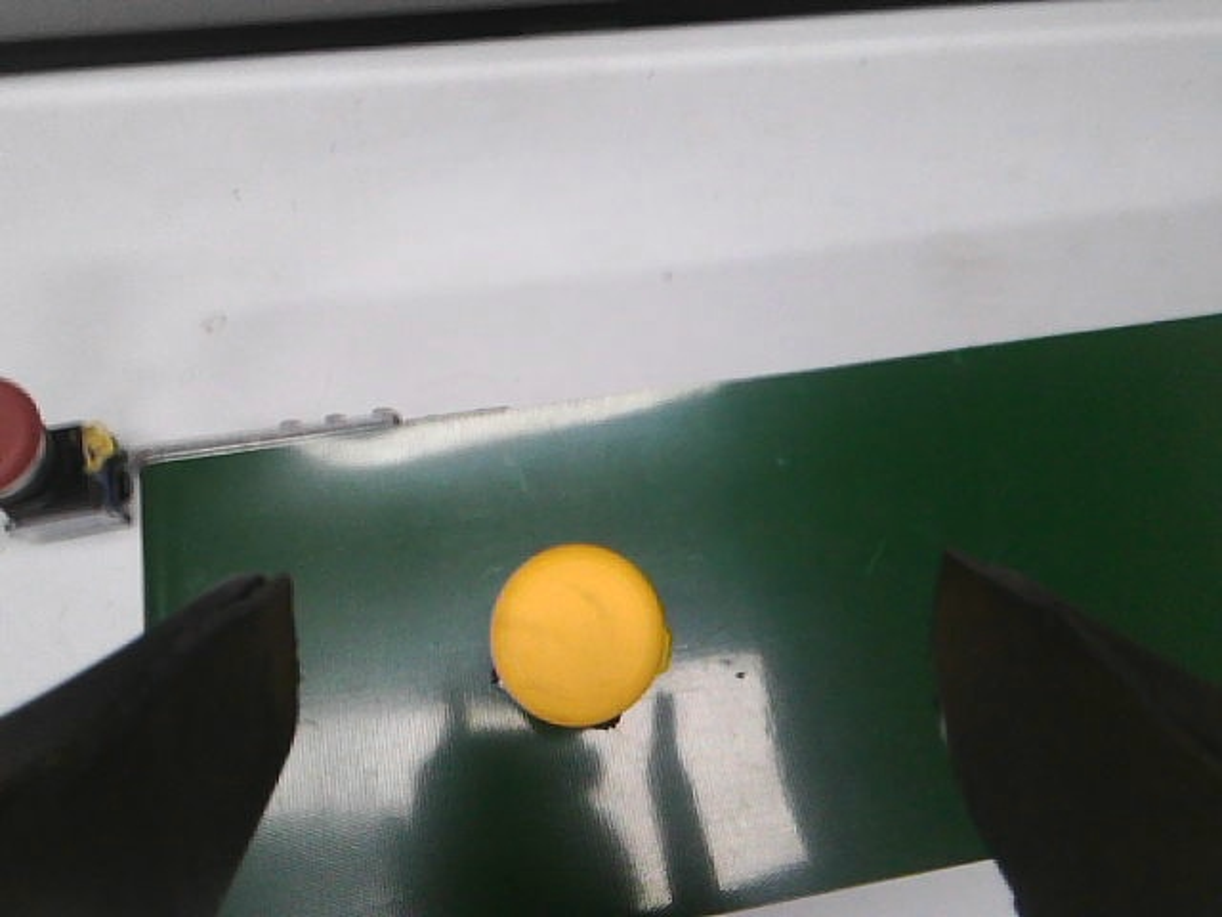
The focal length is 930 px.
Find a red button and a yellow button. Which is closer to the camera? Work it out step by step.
Red button: pixel (20, 411), depth: about 27.6 cm
Yellow button: pixel (579, 619), depth: about 19.2 cm
Comparison: 19.2 < 27.6
Answer: yellow button
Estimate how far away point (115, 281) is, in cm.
36.6
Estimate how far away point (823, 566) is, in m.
0.282
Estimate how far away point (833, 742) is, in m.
0.266
